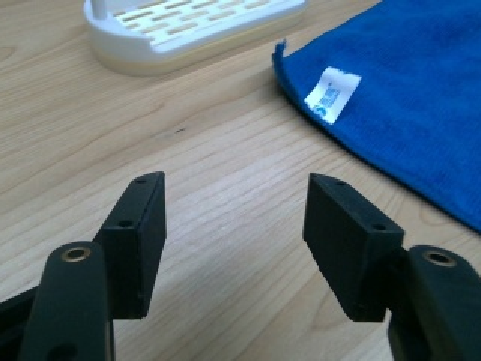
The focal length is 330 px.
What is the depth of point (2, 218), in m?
0.136
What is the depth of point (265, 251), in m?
0.135
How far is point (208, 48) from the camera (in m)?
0.203
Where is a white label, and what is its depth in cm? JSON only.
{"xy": [334, 94], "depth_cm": 18.1}
